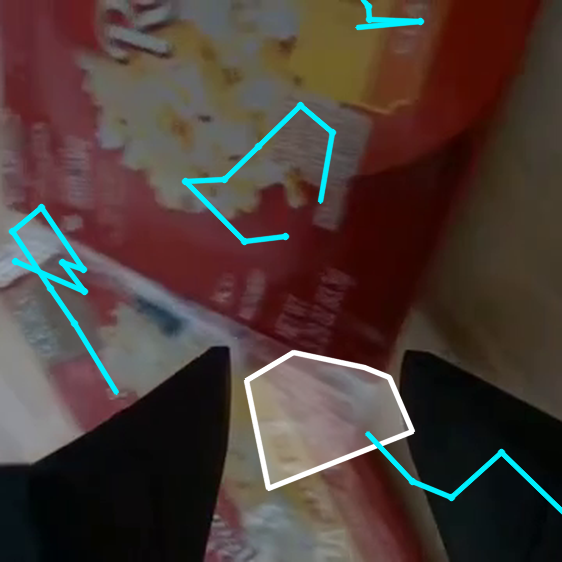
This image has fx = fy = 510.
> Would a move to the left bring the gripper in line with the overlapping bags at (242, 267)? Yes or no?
Yes
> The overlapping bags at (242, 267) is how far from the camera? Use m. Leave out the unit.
0.099
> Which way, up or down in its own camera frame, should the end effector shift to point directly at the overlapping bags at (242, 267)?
up
